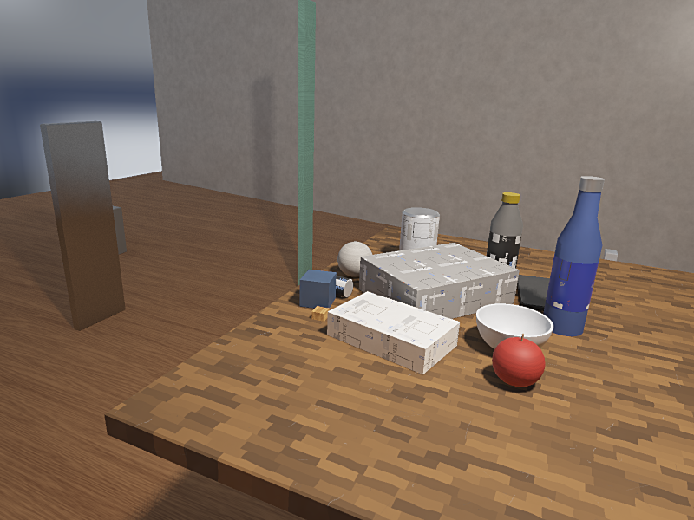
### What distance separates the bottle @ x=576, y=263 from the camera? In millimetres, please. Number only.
691

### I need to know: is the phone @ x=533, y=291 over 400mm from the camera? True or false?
True

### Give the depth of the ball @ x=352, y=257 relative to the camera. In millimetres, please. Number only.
883

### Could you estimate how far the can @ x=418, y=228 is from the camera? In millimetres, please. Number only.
944

